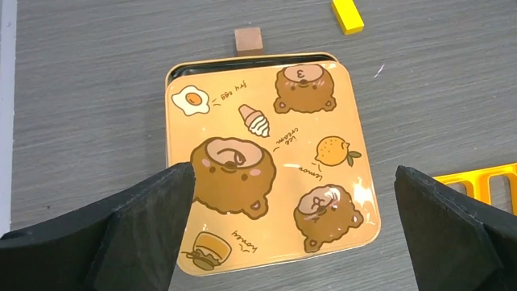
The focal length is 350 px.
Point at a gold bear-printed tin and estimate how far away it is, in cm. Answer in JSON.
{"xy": [265, 125], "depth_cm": 33.1}
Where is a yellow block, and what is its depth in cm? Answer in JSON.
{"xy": [345, 10], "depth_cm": 45.1}
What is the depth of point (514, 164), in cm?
39.1
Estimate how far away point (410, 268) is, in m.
0.359
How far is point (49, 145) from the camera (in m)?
0.377
